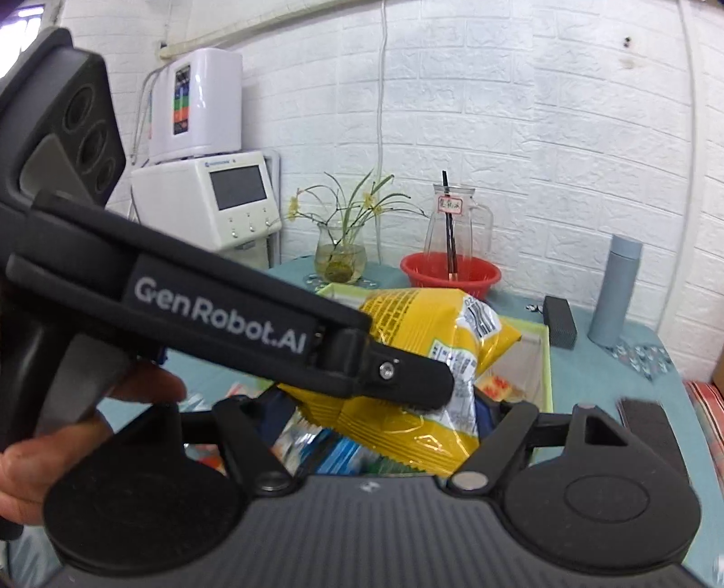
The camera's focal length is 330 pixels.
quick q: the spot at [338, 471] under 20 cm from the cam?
No.
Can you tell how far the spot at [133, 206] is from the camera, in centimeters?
It's roughly 87 cm from the lens.
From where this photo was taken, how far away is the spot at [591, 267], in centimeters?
Close to 57 cm.
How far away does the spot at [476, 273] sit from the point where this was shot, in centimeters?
Close to 64 cm.
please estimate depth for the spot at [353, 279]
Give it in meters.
About 0.69 m.
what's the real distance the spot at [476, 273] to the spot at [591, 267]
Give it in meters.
My estimate is 0.24 m.
